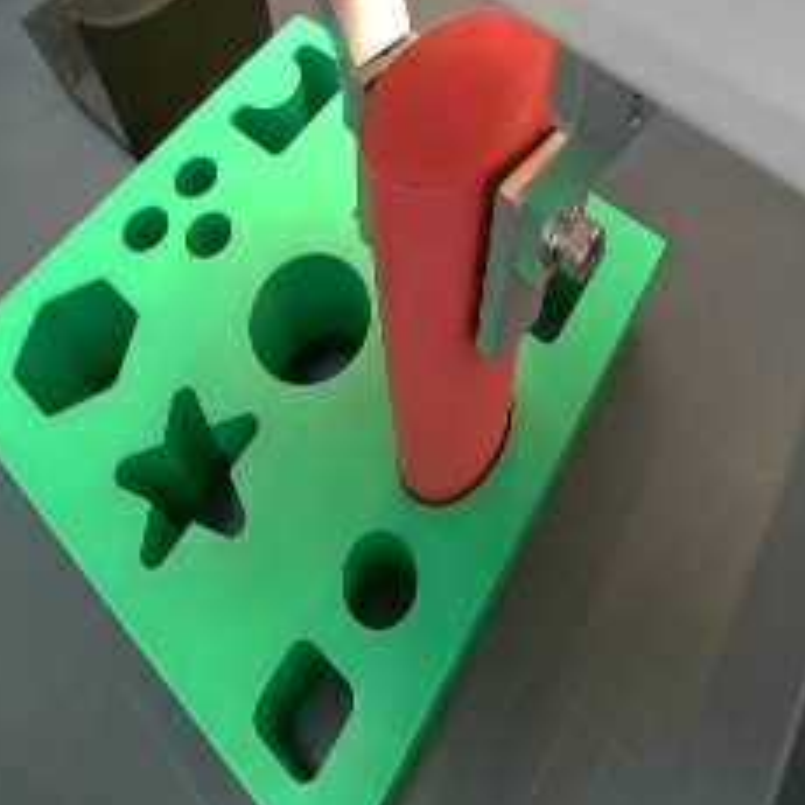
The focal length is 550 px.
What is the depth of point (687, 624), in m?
0.225
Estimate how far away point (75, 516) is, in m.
0.202
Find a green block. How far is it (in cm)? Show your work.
Position in the image: (155, 390)
Endpoints: (40, 266), (511, 554)
Size in pixels = sqrt((511 - 40)**2 + (554 - 266)**2) = 552 px
True size ~ 23.0 cm
Distance = focal length * true size / size in pixels = 550 * 23.0 / 552 = 22.9 cm
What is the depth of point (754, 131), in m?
0.063
